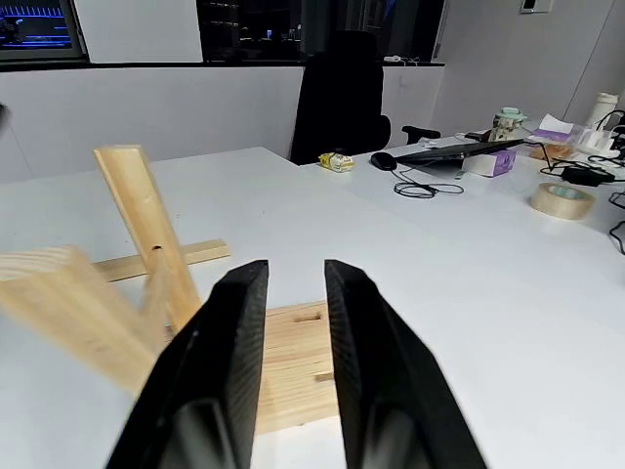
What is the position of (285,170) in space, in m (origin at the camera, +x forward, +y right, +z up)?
(0.855, -0.055, 0.233)

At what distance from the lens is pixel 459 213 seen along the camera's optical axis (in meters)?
0.662

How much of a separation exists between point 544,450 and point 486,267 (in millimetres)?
290

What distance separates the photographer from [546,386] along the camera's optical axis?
0.322 m

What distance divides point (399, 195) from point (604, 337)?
1.496 ft

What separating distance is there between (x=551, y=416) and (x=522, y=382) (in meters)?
0.038

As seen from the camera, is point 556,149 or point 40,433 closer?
point 40,433

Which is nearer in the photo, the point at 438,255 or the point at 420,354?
the point at 420,354

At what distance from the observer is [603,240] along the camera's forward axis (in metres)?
0.578

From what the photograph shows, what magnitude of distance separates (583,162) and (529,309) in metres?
0.844

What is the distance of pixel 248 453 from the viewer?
0.073 meters

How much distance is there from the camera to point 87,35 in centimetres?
108.9

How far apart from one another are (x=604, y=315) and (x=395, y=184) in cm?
50.1

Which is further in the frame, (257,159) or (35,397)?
(257,159)

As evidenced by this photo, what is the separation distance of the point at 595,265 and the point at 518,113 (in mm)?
642

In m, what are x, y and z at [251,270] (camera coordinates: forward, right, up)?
(0.086, -0.015, -0.006)

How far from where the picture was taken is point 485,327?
39.0 centimetres

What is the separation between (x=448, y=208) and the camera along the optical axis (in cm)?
68.0

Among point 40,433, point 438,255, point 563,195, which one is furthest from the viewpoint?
point 563,195

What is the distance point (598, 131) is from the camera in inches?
40.45

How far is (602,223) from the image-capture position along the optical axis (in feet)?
2.086

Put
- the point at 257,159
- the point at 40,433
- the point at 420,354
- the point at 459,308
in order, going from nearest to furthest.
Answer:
the point at 420,354
the point at 40,433
the point at 459,308
the point at 257,159

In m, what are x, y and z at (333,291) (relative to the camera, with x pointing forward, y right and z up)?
(0.087, 0.008, -0.012)
